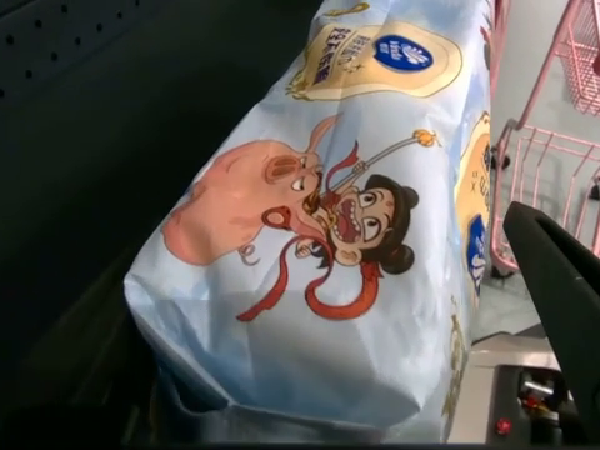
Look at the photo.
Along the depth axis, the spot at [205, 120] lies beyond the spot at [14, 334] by 4.1 inches.
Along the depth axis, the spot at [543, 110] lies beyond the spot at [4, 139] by 62.0 inches.
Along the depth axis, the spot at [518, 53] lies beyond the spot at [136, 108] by 73.2 inches.
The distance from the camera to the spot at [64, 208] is 9.9 inches.
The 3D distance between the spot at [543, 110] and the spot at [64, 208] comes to 82.9 inches.
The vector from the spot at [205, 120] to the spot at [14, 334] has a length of 7.0 inches.
